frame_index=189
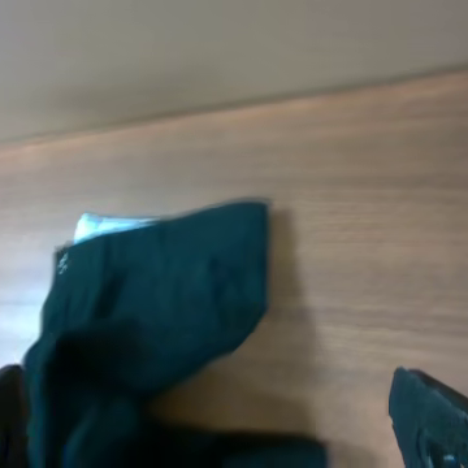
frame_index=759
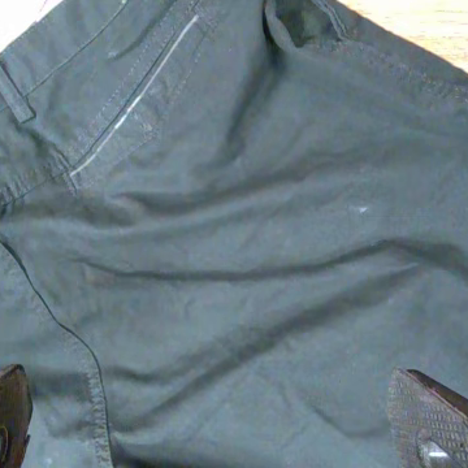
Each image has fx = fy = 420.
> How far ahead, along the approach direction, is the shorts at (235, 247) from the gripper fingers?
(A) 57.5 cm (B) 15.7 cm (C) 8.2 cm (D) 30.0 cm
B
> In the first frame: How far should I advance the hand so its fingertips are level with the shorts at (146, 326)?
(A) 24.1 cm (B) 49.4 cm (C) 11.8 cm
A
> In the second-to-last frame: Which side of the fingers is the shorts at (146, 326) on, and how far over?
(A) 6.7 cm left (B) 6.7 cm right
A
